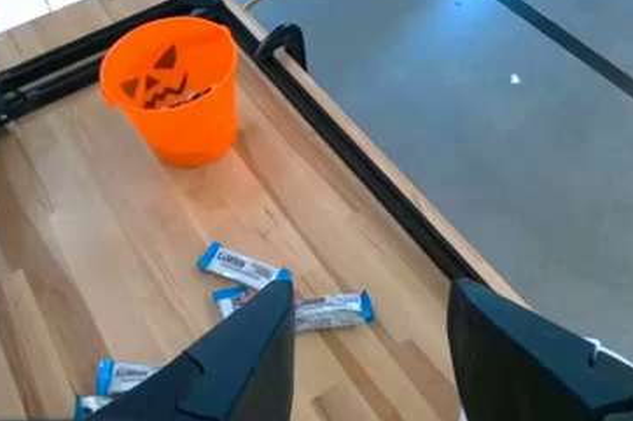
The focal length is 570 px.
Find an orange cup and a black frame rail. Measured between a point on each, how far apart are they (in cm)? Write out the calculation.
Orange cup: pixel (168, 65), depth: about 68.4 cm
Black frame rail: pixel (56, 74), depth: about 76.9 cm
Gap across the image: about 17.7 cm
Depth gap = 76.9 - 68.4 = 8.5 cm
Straight-line distance = sqrt(gap across the image^2 + depth gap^2) = sqrt(17.7^2 + 8.5^2) = 19.6 cm
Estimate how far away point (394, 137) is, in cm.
181.6
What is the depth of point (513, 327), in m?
0.082
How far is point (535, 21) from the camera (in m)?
2.094
